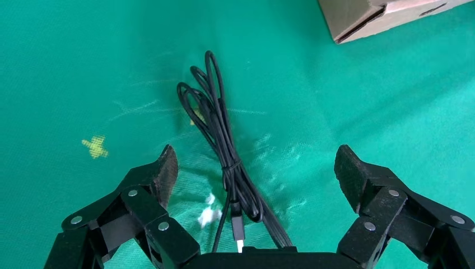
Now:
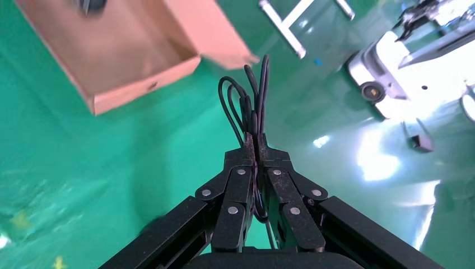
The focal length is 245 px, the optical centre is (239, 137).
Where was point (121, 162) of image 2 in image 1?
[363, 130]
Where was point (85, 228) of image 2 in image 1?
[311, 226]
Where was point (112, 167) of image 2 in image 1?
[351, 135]
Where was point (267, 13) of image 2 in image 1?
out of view
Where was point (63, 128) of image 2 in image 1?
[294, 54]
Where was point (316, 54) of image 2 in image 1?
out of view
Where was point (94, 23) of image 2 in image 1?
out of view
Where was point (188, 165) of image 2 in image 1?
[446, 157]
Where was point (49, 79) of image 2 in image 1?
out of view
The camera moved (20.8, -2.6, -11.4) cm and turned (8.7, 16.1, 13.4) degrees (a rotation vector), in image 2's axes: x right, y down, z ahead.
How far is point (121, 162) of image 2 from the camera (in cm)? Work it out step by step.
Same point in image 1: (363, 130)
Lens distortion: small
Without the rotation = (363, 130) rotated by (-8.7, -16.1, -13.4) degrees = (286, 148)
Disparity in x = 286 - 121 = 165 px
Pixels from centre = 286 - 239 = 47 px
Depth = (focal length · move right - pixels from centre · move ahead) / disparity = (245 · 20.8 - 47 · (-11.4)) / 165 = (5096 - (-535.8)) / 165 = 5631.8 / 165 = 34.1 cm
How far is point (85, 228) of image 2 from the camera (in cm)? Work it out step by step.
Same point in image 1: (311, 226)
Lens distortion: small
Without the rotation = (311, 226) rotated by (-8.7, -16.1, -13.4) degrees = (266, 253)
Disparity in x = 266 - 85 = 181 px
Pixels from centre = 266 - 239 = 27 px
Depth = (focal length · move right - pixels from centre · move ahead) / disparity = (245 · 20.8 - 27 · (-11.4)) / 181 = (5096 - (-307.8)) / 181 = 5403.8 / 181 = 29.9 cm
